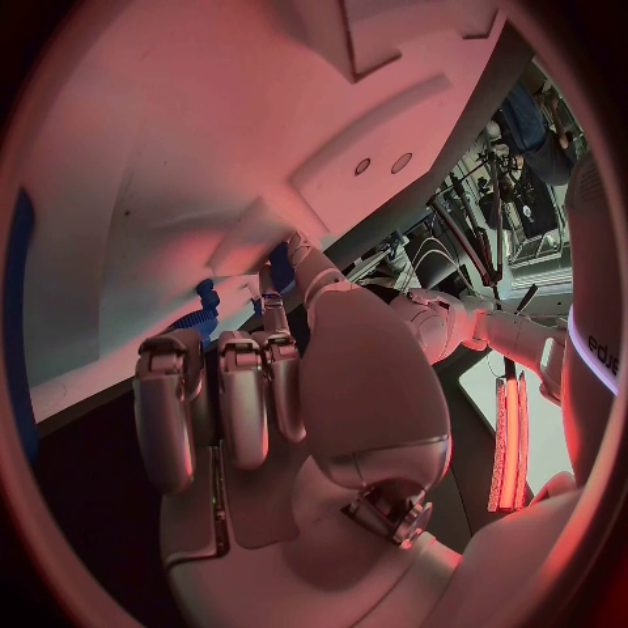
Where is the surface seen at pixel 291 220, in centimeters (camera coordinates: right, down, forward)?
(-1.3, -5.2, 11.6)

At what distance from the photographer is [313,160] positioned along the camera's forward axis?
8.1cm

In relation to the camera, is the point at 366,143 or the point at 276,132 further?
the point at 366,143

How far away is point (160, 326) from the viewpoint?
114 mm

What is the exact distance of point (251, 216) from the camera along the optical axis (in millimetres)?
88

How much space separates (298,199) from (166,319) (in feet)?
0.41

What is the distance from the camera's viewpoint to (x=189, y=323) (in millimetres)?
132

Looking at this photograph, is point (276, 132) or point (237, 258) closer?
point (276, 132)

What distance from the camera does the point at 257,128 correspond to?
0.05 m

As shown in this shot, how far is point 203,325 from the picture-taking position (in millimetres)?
145

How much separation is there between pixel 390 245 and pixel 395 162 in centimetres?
141.8

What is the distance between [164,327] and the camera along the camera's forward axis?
12.1 cm

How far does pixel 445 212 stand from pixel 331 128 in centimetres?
61.9

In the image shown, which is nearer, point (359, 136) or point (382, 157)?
point (359, 136)

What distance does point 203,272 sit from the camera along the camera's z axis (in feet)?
0.35

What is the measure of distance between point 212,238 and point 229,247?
12mm

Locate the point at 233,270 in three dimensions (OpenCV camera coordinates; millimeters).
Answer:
(-53, -25, 116)

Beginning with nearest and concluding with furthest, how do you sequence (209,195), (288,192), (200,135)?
(200,135) → (209,195) → (288,192)

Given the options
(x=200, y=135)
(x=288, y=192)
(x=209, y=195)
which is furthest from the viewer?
(x=288, y=192)

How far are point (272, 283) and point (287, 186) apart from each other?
62mm

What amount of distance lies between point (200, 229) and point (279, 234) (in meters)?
0.06

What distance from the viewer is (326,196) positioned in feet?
0.36

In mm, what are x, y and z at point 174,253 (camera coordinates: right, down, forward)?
(-68, -25, 72)
